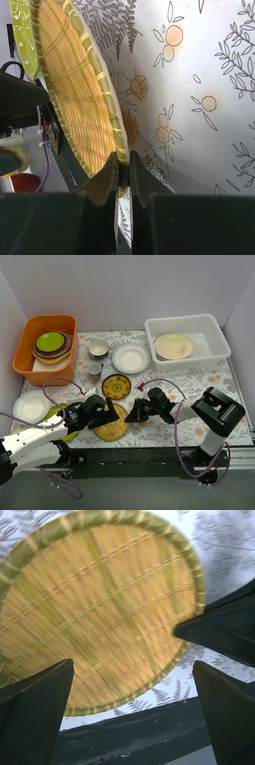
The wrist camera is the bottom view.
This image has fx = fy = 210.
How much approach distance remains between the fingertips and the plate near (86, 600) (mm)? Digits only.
45
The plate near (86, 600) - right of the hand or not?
no
